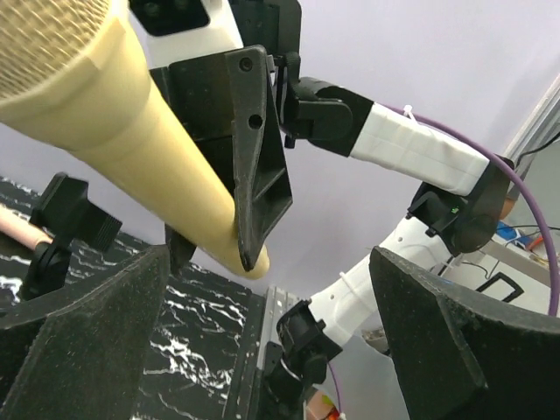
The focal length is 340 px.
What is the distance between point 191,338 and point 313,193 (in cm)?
36.6

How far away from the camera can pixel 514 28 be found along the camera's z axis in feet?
1.946

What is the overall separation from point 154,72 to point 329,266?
0.644 metres

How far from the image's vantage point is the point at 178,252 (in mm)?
179

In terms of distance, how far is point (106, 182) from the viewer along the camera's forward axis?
28.74 inches

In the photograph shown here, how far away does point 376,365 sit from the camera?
70.9 centimetres

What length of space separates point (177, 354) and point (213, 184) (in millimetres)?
432

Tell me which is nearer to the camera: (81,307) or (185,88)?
(81,307)

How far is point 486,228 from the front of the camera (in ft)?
1.319

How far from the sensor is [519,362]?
0.197ft

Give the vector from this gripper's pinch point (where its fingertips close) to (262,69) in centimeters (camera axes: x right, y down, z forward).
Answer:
(-0.5, -9.9, 4.3)

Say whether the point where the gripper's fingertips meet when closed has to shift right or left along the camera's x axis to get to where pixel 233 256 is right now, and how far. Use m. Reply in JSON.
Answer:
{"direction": "left", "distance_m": 0.020}

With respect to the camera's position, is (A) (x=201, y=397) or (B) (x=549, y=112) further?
(B) (x=549, y=112)

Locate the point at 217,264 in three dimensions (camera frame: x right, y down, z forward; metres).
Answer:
(-0.123, 0.113, 0.751)

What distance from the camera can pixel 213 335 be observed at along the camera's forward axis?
0.575 m

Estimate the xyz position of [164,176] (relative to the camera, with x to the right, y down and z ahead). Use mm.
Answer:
(-39, -13, 124)

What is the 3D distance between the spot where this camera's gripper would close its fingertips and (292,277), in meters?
0.658

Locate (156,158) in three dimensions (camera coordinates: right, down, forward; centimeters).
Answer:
(-4.0, -1.8, 11.6)

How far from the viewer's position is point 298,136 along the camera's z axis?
29.9cm

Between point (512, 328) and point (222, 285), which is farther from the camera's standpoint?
point (222, 285)

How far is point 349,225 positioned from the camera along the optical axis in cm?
74.1

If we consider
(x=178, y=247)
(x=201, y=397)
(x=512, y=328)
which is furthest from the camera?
(x=201, y=397)

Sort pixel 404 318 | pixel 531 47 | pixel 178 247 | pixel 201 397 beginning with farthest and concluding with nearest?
pixel 531 47 > pixel 201 397 > pixel 178 247 > pixel 404 318

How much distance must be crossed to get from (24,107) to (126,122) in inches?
1.00

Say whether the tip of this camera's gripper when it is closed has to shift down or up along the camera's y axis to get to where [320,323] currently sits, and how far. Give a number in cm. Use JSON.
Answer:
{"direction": "down", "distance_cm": 12.8}

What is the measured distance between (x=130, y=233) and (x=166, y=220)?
26.09 inches

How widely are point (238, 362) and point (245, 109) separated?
0.462m
